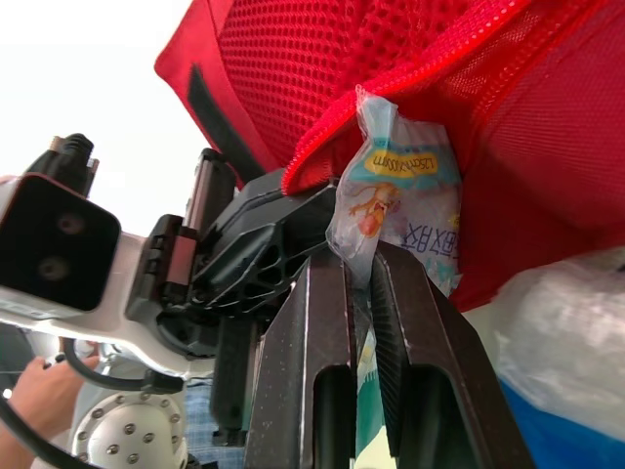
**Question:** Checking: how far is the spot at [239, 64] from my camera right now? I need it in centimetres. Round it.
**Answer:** 14 centimetres

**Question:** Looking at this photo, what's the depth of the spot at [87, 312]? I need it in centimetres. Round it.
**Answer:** 13 centimetres

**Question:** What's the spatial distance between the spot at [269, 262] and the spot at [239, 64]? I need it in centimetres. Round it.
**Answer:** 8 centimetres

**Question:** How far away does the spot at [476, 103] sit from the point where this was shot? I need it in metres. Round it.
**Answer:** 0.10 metres

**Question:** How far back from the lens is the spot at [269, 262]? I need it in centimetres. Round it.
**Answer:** 11 centimetres

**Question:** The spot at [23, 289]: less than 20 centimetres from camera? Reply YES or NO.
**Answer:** YES

